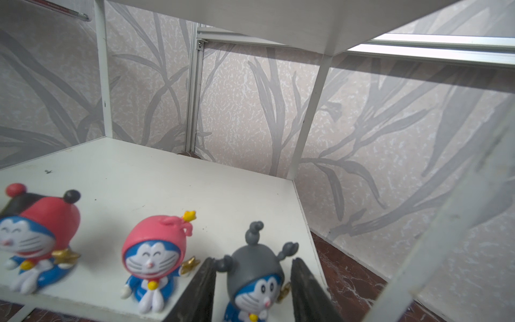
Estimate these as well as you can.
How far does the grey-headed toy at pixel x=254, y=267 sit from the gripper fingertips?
About 1.3 cm from the grey-headed toy at pixel x=254, y=267.
